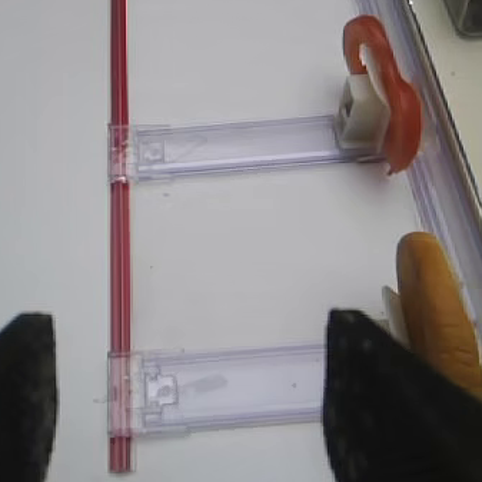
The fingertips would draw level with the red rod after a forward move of 154 millimetres.
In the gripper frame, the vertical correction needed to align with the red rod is 151 millimetres down.
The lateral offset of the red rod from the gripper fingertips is 30 millimetres to the left.
